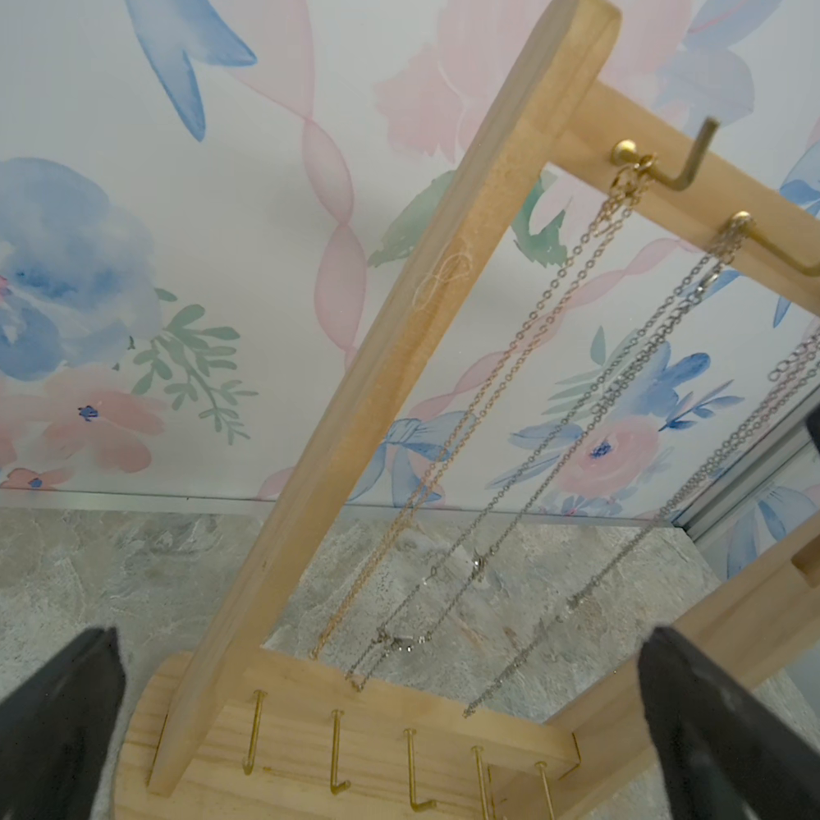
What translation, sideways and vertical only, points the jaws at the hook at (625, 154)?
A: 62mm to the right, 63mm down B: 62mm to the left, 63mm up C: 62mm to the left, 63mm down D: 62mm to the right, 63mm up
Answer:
D
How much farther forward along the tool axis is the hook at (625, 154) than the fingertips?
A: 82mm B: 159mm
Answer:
A
